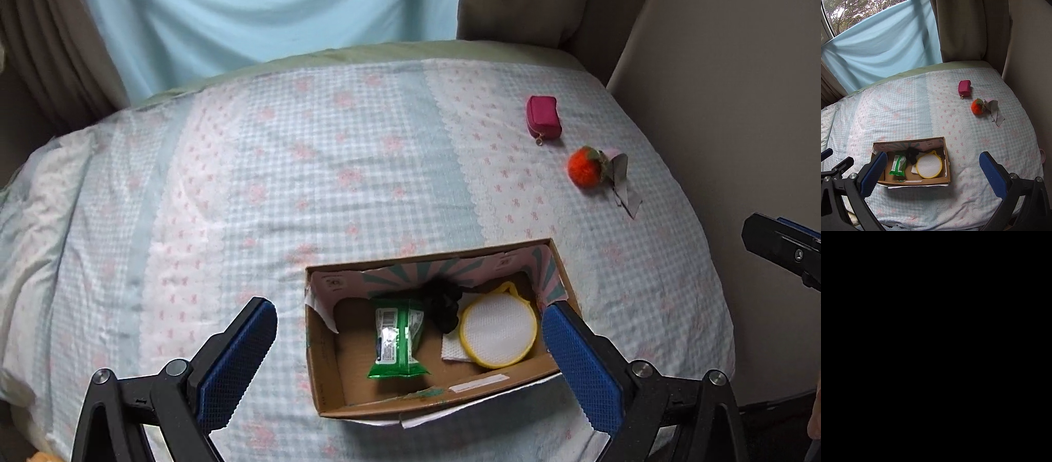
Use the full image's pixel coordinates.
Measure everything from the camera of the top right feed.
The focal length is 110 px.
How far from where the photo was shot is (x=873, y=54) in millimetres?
832

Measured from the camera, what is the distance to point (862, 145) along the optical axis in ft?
1.739

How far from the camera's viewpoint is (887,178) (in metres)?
0.410

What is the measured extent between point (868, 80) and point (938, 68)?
2.855ft

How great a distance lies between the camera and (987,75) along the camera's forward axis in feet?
2.208

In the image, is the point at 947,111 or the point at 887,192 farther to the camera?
the point at 947,111

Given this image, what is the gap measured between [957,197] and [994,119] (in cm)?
40.4

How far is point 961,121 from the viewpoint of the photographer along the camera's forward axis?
52.9cm

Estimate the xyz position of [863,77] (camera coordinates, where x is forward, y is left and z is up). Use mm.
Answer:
(1018, 860, 460)

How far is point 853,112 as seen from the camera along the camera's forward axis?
2.302 feet

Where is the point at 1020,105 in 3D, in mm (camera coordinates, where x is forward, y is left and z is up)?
(497, -493, 66)

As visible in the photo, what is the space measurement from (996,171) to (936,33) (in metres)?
1.055

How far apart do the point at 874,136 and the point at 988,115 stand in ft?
2.093

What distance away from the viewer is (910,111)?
0.609m

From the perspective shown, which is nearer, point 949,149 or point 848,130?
point 949,149

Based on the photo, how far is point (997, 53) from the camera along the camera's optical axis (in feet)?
2.338

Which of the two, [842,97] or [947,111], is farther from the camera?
[842,97]
